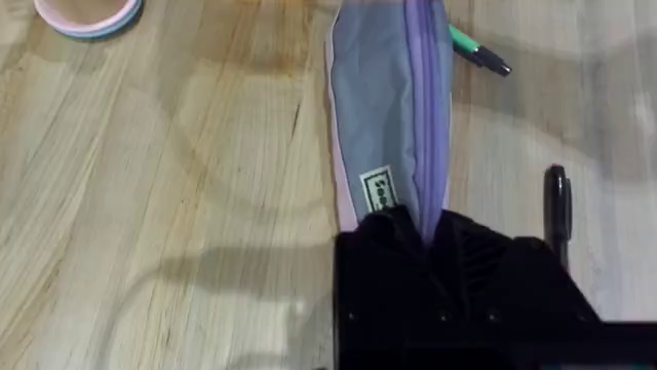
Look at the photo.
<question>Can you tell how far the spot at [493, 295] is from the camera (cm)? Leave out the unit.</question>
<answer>11.1</answer>
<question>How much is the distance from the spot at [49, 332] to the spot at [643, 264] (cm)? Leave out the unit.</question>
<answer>41.1</answer>
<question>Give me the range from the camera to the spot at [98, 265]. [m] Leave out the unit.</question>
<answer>0.252</answer>
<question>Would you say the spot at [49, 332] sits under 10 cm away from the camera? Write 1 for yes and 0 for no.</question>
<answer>0</answer>
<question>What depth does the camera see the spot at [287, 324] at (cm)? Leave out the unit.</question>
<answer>24.8</answer>
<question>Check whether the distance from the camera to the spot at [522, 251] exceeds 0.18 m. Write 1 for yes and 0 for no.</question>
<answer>0</answer>
